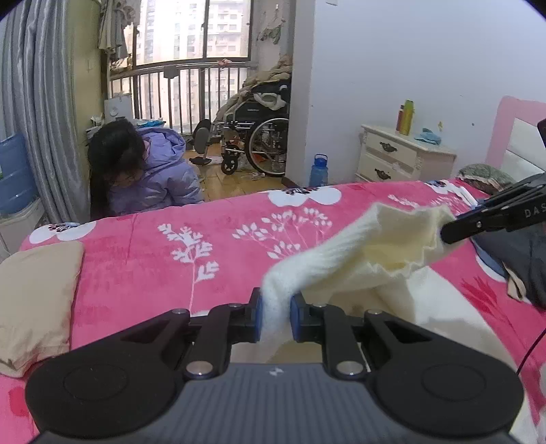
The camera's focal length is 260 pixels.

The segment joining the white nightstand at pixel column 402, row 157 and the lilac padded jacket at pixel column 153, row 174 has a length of 4 ft.
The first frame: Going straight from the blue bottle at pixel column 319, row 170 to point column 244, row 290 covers 4 ft.
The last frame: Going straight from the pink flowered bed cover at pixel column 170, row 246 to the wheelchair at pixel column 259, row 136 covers 5 ft.
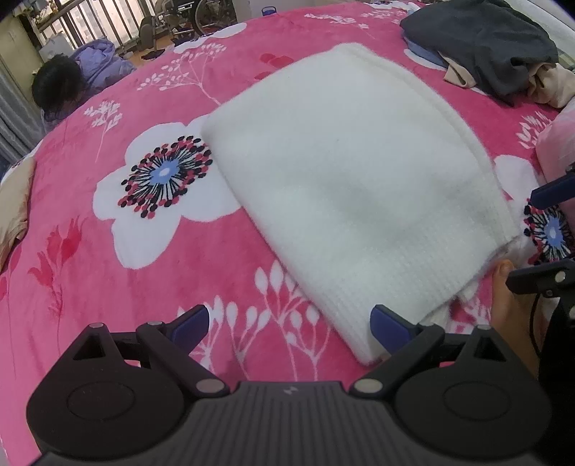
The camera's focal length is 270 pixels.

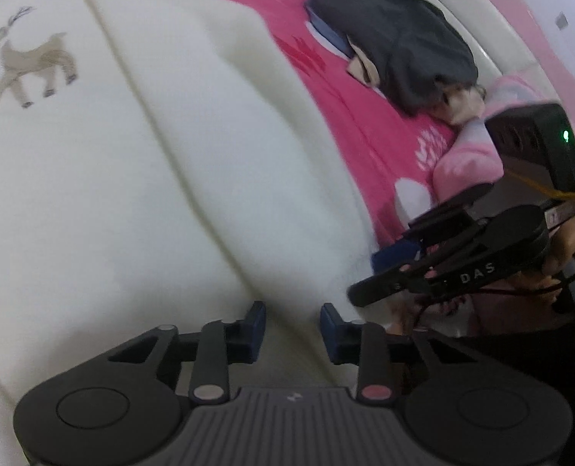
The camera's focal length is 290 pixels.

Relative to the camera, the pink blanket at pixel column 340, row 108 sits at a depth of 1 ft.
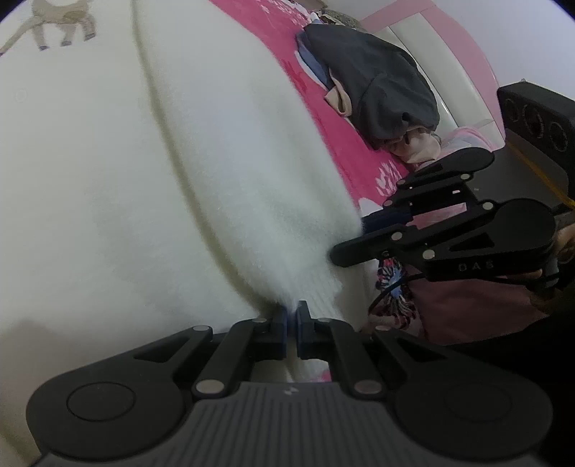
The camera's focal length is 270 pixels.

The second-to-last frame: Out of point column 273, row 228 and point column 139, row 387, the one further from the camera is point column 273, row 228.
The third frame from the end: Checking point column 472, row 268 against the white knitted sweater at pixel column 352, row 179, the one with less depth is point column 472, row 268.
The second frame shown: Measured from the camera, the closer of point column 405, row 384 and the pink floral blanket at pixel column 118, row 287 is point column 405, row 384.
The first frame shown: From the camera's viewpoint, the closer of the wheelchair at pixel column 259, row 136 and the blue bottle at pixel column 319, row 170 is the blue bottle.
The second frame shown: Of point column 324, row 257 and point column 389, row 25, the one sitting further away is point column 389, row 25.
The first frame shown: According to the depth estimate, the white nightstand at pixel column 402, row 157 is 4 ft from the camera.
